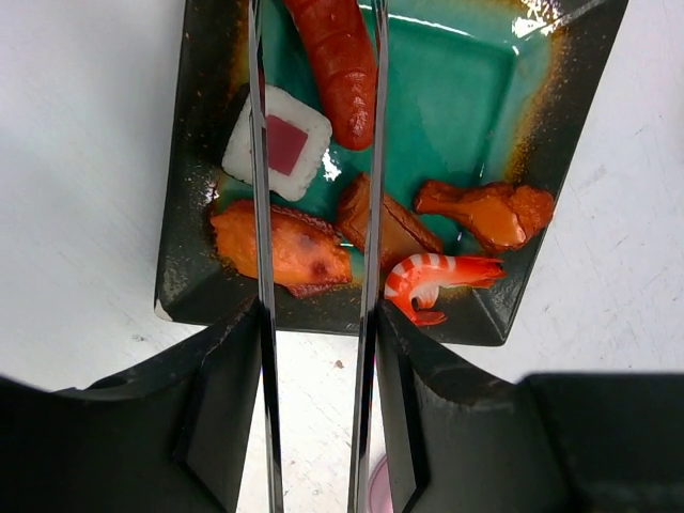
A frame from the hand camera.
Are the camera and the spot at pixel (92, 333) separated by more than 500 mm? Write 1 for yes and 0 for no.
0
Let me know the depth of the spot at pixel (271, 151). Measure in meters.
0.180 m
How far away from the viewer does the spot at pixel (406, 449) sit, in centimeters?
8.5 cm
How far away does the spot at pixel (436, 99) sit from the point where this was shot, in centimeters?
21.8 cm
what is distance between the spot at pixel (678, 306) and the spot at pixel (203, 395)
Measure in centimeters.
38.8 cm
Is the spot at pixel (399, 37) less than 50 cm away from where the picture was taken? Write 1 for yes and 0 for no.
1
